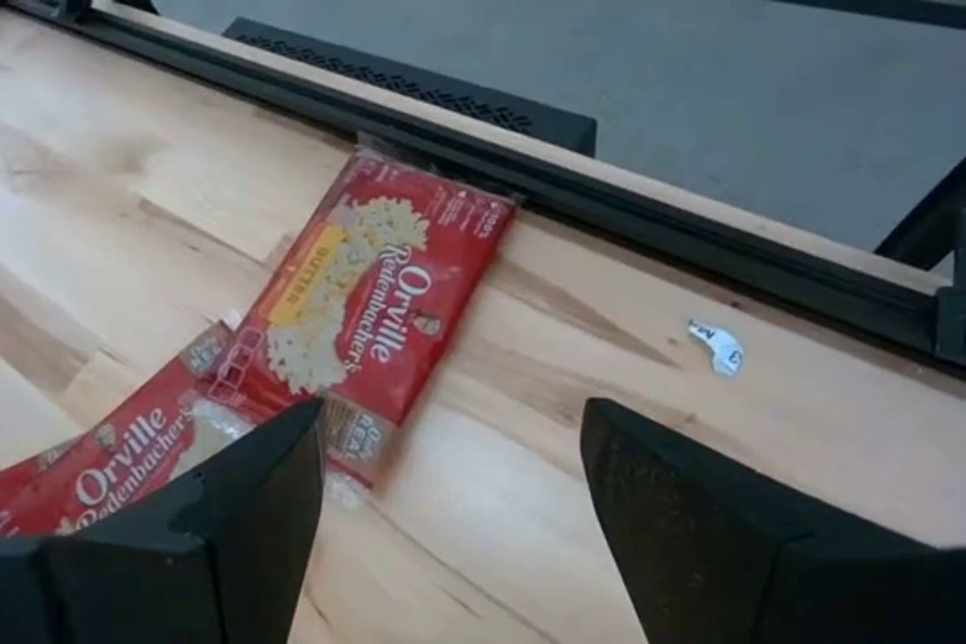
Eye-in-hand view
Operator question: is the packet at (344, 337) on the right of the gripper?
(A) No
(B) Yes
A
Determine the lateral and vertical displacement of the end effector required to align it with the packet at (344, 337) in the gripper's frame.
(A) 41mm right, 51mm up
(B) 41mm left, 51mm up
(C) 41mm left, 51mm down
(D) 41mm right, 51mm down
C
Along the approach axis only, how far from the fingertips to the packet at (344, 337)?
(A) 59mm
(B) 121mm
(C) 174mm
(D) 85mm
C
